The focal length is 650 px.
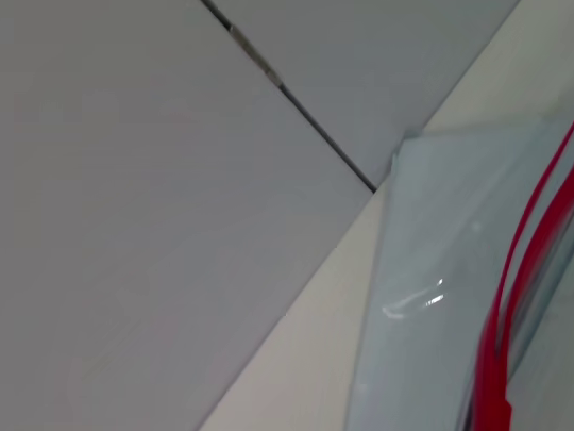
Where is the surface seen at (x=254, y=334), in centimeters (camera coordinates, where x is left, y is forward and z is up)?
(2.1, 42.2, -7.8)

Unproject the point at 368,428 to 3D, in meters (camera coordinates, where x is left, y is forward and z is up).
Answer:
(-0.045, 0.356, -0.118)

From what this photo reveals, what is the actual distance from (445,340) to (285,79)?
168 millimetres

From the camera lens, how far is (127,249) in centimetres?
34.4

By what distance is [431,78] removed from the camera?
42.1cm

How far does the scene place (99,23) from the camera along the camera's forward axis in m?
0.296

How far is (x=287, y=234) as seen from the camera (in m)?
0.406

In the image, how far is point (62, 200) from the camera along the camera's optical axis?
0.314 meters

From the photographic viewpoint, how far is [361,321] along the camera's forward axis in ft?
1.286

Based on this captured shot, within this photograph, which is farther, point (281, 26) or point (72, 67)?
point (281, 26)

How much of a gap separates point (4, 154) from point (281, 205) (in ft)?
0.529

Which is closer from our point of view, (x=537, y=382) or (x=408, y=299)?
(x=537, y=382)

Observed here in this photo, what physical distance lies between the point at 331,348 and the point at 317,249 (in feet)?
0.217

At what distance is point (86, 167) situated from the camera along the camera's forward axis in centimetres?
31.6

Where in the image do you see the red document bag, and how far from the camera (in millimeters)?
(414, 300), 377 millimeters

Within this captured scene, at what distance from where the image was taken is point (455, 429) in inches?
12.92

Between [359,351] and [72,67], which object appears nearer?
[72,67]

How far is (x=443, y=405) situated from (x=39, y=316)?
21.3cm
